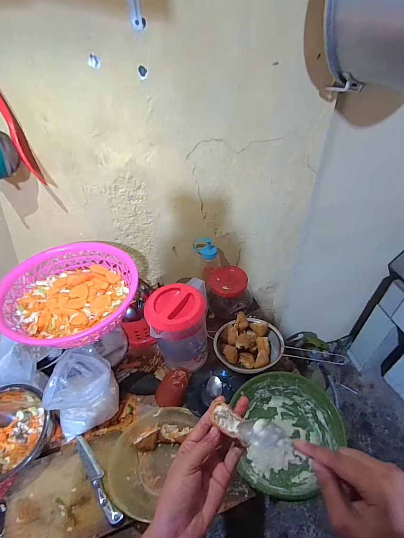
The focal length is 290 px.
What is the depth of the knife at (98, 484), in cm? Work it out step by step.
Edge pixels: (77, 436), (119, 525)
Real size parallel to the image plane ≈ 20.0 cm
Size in pixels = √((119 - 77)² + (525 - 436)²) = 98 px
Depth = focal length · real size / size in pixels = 290 · 20.0 / 98 = 59.2 cm
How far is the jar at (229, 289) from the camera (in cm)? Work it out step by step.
Edge pixels: (227, 265), (227, 320)
Real size parallel to the image plane ≈ 15.5 cm
Size in pixels = 320 - 265 = 55 px
Depth = focal length · real size / size in pixels = 290 · 15.5 / 55 = 81.7 cm
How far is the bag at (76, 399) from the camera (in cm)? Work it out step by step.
Edge pixels: (65, 351), (104, 422)
Real size parallel to the image plane ≈ 17.9 cm
Size in pixels = √((104 - 65)² + (422 - 351)²) = 81 px
Depth = focal length · real size / size in pixels = 290 · 17.9 / 81 = 64.1 cm
